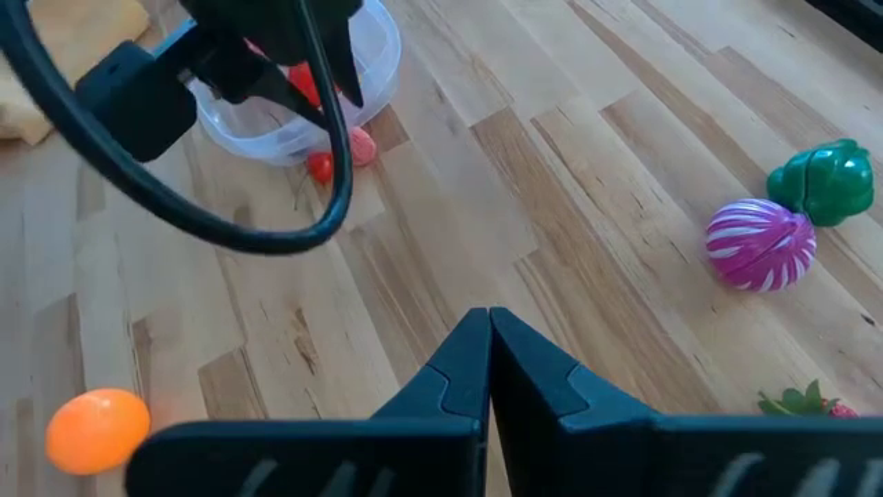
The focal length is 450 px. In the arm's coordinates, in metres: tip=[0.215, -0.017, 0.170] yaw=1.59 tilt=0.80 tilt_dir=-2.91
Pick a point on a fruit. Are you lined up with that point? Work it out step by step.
Fruit: at (100, 425)
Spot straight below the gripper: (529, 402)
Gap right in the picture ≈ -0.265 m
Gap up in the picture ≈ -0.015 m
Picture right, in the arm's axes = (cos(yaw), sin(yaw)) = (cos(1.59), sin(1.59)) = (-0.019, 1.000)
Picture up, in the arm's axes = (-sin(yaw), cos(yaw)) = (-1.000, -0.019)
Move = gap right × picture right + gap up × picture up = -0.265 × (-0.019, 1.000) + (-0.015) × (-1.000, -0.019) = (0.020, -0.265) m
Target = tip + move = (0.215, -0.017) + (0.020, -0.265) = (0.235, -0.282) m
Distance to move = √(0.020² + (-0.265)²) = 0.266 m
Lined up (within 0.02 m)? 0.266 ≥ 0.02, so no
